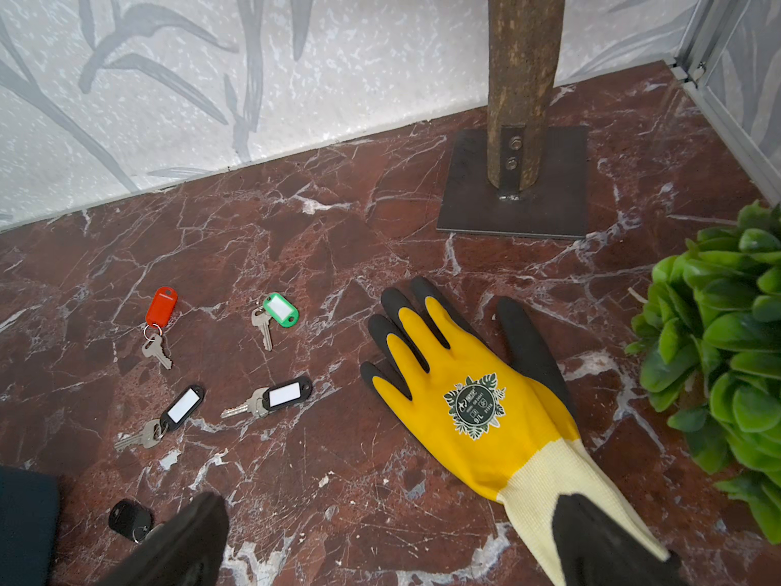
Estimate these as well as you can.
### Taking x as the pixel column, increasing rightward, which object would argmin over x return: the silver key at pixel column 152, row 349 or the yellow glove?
the silver key

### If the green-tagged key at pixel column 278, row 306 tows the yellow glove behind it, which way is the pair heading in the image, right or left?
left

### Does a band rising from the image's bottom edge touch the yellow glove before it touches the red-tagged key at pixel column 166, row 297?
yes

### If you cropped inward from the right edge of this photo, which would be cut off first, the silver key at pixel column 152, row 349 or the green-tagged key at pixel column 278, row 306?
the green-tagged key

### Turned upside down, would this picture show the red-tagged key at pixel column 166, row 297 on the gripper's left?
no

